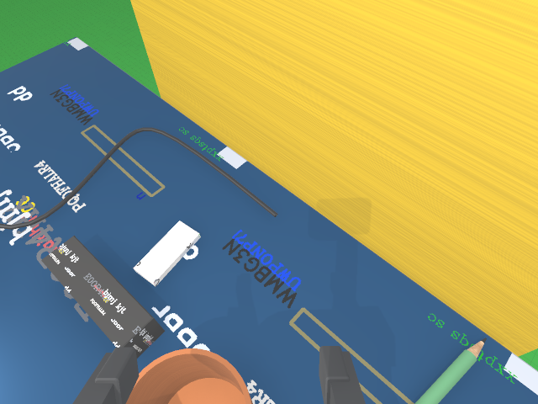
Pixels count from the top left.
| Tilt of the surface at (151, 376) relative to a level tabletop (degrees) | 90 |
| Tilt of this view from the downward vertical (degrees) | 35 |
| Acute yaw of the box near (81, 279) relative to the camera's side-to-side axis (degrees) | 41 |
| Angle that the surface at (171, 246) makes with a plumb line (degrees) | 90 |
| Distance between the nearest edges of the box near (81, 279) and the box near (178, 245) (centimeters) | 1.7 |
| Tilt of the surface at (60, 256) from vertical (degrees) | 90 |
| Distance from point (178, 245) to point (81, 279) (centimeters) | 8.6 |
